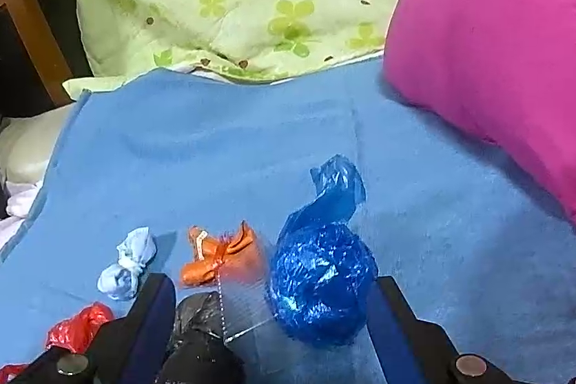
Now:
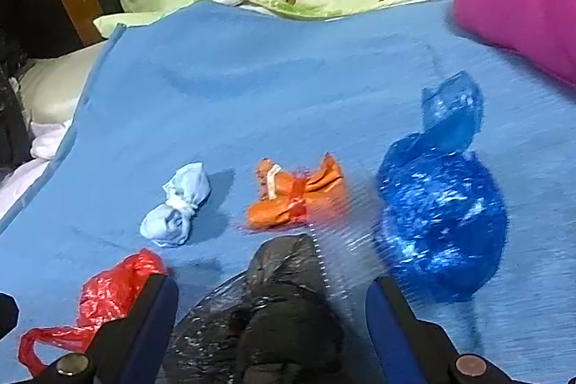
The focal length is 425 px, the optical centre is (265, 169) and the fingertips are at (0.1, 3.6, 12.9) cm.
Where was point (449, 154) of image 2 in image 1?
[326, 225]
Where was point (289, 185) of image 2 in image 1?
[213, 248]
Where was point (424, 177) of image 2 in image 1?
[298, 247]
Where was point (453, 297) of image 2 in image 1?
[333, 342]
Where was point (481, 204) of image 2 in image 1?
[335, 270]
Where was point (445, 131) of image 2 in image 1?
[328, 204]
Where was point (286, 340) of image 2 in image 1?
[191, 374]
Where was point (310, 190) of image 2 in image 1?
[230, 252]
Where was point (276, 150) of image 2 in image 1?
[214, 215]
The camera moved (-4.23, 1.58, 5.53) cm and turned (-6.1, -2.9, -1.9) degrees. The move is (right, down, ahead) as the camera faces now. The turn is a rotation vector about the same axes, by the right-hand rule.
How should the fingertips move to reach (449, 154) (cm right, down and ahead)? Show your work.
Match in image 1: (326, 225)
Lens distortion: too large to triangulate
Depth by eye ≈ 19.2 cm
Right of the camera ≈ 8.9 cm
Down from the camera ≈ -0.8 cm
Offset = (right, down, depth) - fingertips = (8.9, -0.8, 19.2) - (0.1, 3.6, 12.9) = (8.8, -4.4, 6.3) cm
Between the fingers? no
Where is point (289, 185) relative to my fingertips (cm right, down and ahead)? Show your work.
Match in image 1: (213, 248)
Lens distortion: small
Without the rotation = (213, 248) rotated by (6.1, 2.9, 1.9) degrees = (233, 200)
Shift in x = 233 - 289 = -56 px
Pixels from centre = 233 - 265 = -32 px
Depth = (focal length · move right - pixels from centre · move ahead) / shift = (425 · (-4.23) - (-32) · 5.53) / (-56) = (-1797.75 - (-176.96)) / (-56) = -1620.79 / (-56) = 28.9 cm
Right of the camera = (x - centre x) · depth / focal length = (289 - 265) · 28.9 / 425 = 1.6 cm
Down from the camera = (y - centre y) · depth / focal length = (185 - 169) · 28.9 / 425 = 1.1 cm
Offset = (right, down, depth) - fingertips = (1.6, 1.1, 28.9) - (0.1, 3.6, 12.9) = (1.5, -2.5, 16.0) cm
Between the fingers? no
